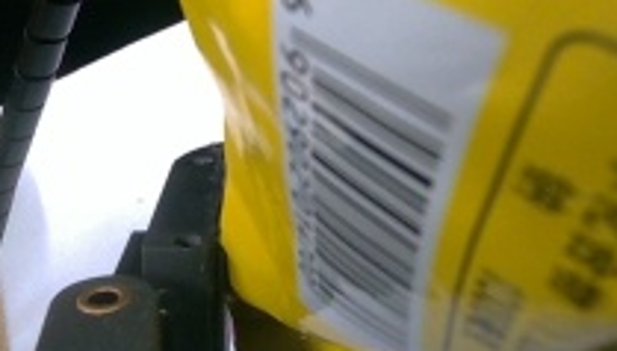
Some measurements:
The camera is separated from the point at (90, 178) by 0.310 m.
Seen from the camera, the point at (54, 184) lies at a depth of 0.314 m.
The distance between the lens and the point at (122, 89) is 0.353 m.
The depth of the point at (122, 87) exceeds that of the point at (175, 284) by 0.272 m.
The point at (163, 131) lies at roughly 0.321 m from the camera.
